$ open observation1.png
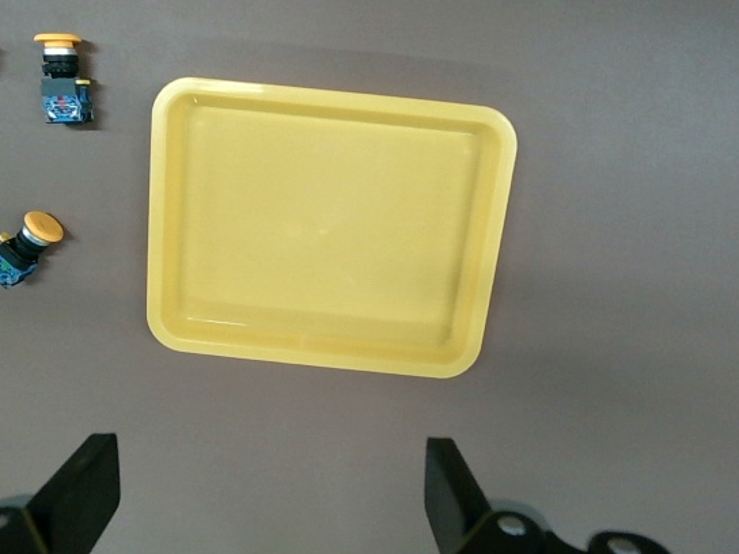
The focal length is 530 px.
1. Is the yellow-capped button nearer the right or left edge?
Left
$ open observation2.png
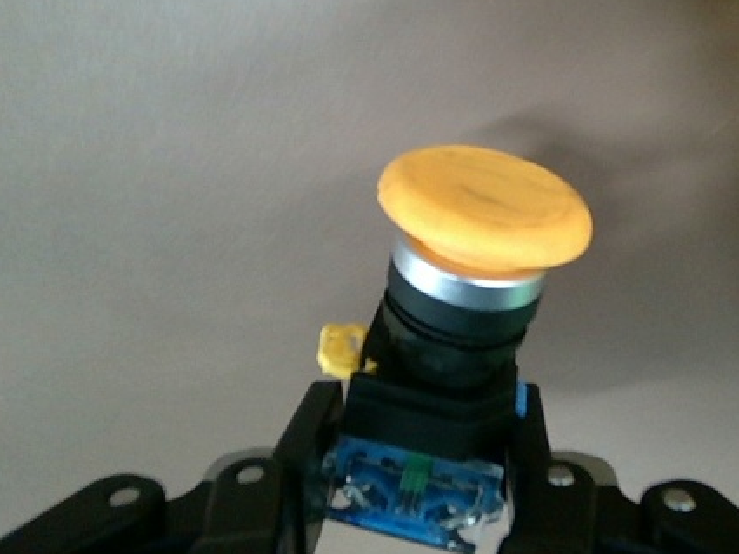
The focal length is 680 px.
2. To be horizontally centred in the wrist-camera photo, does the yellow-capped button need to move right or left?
Left
